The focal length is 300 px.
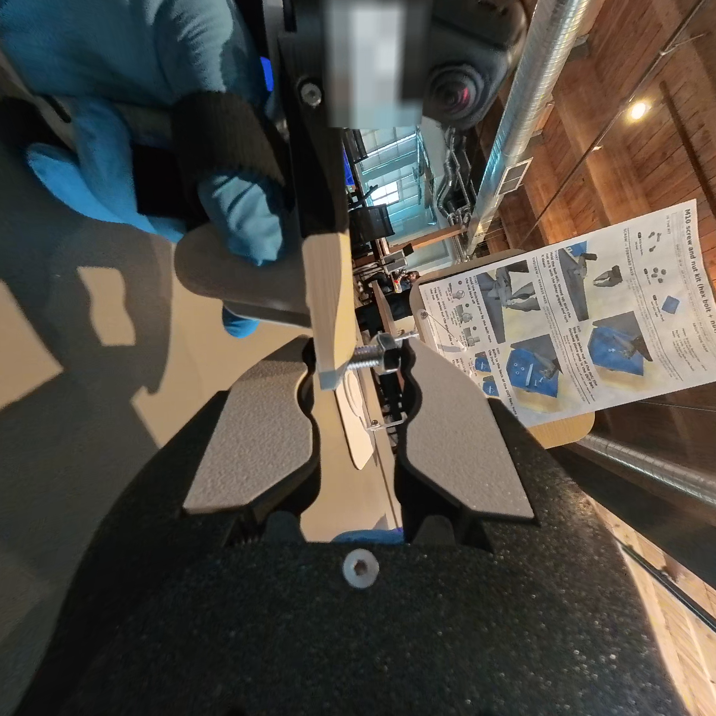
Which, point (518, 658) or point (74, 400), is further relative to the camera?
point (74, 400)

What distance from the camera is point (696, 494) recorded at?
2389 millimetres

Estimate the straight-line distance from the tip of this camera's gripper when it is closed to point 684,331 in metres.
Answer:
0.616

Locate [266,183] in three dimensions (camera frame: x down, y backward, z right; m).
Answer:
(-0.054, -0.093, -0.028)

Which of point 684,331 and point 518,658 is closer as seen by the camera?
point 518,658

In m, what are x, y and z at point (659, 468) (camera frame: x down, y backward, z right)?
(1.022, -2.787, 2.794)

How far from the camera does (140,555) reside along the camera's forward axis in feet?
0.177

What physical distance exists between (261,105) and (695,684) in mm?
7564

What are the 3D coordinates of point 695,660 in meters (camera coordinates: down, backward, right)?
(3.975, -3.951, 4.436)

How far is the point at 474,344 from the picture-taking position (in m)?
0.518

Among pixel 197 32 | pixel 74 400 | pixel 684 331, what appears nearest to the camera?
pixel 197 32

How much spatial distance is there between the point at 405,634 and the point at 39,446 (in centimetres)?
12.7

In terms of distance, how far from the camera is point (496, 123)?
465.5 centimetres

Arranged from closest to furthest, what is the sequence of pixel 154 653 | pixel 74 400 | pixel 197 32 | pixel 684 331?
pixel 154 653, pixel 197 32, pixel 74 400, pixel 684 331

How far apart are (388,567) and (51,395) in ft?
0.427

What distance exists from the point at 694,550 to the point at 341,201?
3.926 metres

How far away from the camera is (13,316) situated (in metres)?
0.103

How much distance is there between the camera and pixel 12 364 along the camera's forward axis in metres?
0.100

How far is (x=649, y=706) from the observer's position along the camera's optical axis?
4.1 cm

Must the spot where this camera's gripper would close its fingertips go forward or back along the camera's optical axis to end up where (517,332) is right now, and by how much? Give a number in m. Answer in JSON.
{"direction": "forward", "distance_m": 0.367}

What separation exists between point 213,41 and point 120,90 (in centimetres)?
3.7

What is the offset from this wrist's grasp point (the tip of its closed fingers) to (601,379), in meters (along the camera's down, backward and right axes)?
(0.042, -0.340, 0.393)

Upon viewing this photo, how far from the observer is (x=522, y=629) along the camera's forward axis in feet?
0.145

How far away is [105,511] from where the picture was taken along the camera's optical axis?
113mm

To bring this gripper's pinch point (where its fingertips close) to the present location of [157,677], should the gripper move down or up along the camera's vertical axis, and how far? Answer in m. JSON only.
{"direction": "down", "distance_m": 0.049}

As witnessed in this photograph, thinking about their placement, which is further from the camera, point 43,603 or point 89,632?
point 43,603

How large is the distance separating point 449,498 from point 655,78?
4268 mm
